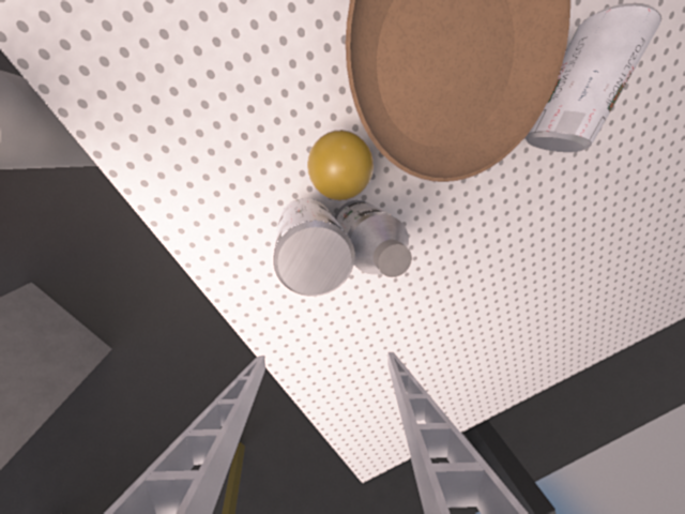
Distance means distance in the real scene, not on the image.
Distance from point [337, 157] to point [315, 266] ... 10.1 centimetres
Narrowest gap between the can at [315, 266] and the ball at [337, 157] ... 1.1 centimetres
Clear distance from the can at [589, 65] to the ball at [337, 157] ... 20.4 centimetres
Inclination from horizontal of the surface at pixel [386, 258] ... 1 deg
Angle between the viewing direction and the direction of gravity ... 25 deg
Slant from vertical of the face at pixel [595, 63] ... 40 deg
